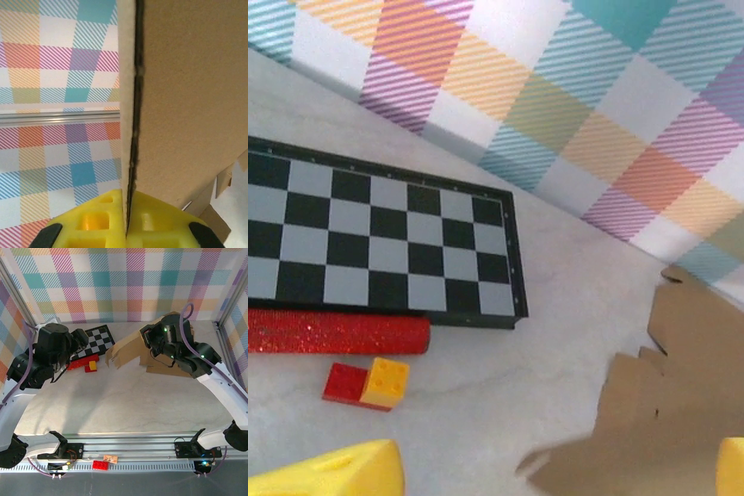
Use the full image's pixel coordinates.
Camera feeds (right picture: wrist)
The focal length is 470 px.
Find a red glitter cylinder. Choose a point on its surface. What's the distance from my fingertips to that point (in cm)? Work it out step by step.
Where the fingertips would meet: pixel (560, 464), depth ≈ 9.3 cm
Red glitter cylinder: pixel (318, 331), depth ≈ 42.6 cm
Ahead = object depth - fingertip depth = 42.6 - 9.3 = 33.3 cm
Right of the fingertips ≈ -21.9 cm
Down from the fingertips ≈ 0.4 cm
Straight-line distance = √(ahead² + right² + down²) = √(33.3² + (-21.9)² + 0.4²) = 39.9 cm
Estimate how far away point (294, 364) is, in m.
0.438
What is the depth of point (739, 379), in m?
0.734
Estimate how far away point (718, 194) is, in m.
0.652
